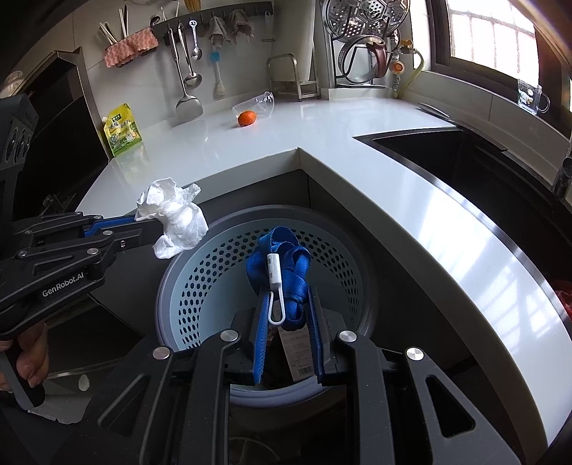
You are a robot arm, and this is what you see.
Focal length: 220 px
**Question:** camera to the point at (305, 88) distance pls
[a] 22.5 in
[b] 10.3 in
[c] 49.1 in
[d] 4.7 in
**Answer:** [a] 22.5 in

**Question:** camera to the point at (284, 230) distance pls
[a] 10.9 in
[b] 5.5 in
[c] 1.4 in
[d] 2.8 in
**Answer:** [b] 5.5 in

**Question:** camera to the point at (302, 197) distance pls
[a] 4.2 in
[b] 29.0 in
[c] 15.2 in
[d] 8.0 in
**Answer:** [c] 15.2 in

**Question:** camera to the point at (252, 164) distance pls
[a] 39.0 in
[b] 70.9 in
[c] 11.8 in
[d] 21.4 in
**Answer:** [c] 11.8 in

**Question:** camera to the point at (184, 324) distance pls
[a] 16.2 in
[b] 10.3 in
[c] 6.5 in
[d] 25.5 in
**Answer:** [b] 10.3 in

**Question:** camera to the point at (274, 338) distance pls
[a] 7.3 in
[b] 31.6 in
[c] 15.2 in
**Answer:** [c] 15.2 in

